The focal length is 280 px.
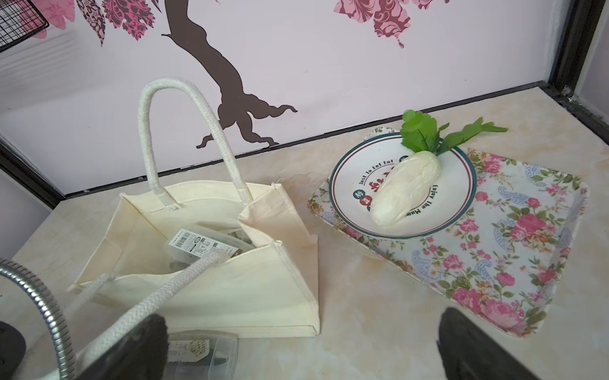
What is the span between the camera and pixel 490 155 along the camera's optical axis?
0.401 meters

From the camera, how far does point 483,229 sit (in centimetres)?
34.8

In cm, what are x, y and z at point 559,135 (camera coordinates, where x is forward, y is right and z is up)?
(40.4, 37.3, 7.5)

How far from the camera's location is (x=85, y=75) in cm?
54.6

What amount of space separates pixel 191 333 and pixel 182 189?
170 mm

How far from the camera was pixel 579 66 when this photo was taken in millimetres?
466

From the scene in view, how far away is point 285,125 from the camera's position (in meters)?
0.607

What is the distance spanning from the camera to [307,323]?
334 mm

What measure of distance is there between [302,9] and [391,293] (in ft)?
1.438

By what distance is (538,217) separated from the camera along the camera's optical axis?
0.338 m

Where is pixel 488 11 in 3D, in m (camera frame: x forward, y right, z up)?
(0.458, 0.316, 0.285)

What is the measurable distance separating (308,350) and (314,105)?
1.375 ft

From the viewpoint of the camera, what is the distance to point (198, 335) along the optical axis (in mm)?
356

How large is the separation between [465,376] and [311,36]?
0.515 meters

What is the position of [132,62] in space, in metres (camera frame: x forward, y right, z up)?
(0.527, -0.337, 0.234)

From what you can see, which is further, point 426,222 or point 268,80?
point 268,80

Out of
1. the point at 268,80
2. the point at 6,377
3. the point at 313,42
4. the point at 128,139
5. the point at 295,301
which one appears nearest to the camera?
the point at 6,377

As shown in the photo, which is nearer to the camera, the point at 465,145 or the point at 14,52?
the point at 465,145

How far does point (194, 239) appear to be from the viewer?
0.353 m

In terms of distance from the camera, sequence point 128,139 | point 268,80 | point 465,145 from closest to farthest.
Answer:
point 465,145, point 268,80, point 128,139

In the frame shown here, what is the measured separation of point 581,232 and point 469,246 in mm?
115

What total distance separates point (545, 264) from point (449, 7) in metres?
0.396

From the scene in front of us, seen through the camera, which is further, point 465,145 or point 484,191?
point 465,145
